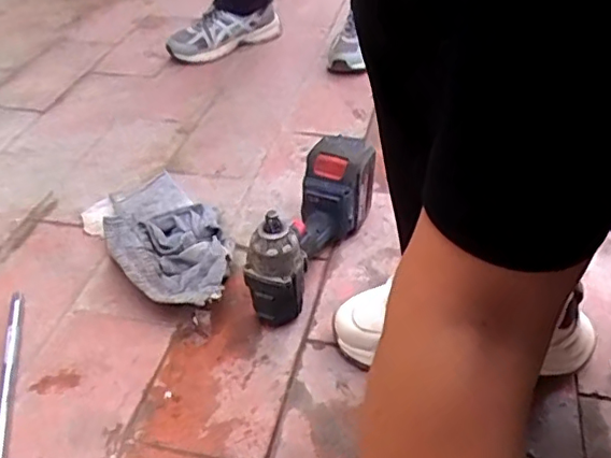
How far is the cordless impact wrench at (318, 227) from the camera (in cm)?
78.7
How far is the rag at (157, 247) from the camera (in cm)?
83.7
